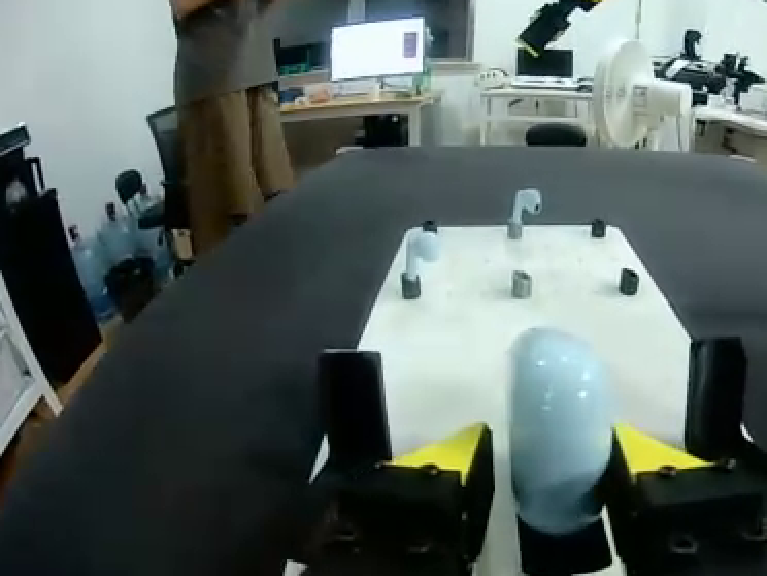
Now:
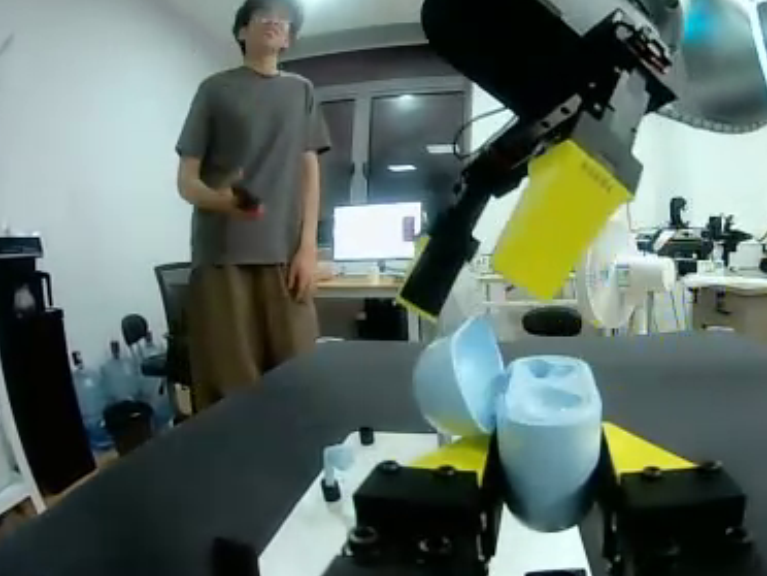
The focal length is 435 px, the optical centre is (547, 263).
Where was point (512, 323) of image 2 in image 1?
[513, 137]
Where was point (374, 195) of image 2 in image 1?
[372, 13]
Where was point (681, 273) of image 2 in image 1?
[693, 103]
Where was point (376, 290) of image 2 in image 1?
[376, 106]
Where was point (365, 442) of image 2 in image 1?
[427, 238]
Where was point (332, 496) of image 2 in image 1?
[412, 294]
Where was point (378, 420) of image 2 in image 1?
[429, 217]
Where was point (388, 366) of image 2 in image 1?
[420, 169]
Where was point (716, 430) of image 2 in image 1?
[765, 245]
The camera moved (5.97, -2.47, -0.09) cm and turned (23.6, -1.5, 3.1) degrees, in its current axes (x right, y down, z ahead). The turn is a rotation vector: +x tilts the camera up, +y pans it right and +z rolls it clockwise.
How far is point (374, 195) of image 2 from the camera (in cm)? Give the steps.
Same point in image 1: (372, 13)
Lens distortion: too large to triangulate
Depth by eye ≈ 282.3 cm
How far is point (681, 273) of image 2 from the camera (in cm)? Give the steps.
Same point in image 1: (693, 103)
Lens distortion: too large to triangulate
Depth by eye ≈ 168.7 cm
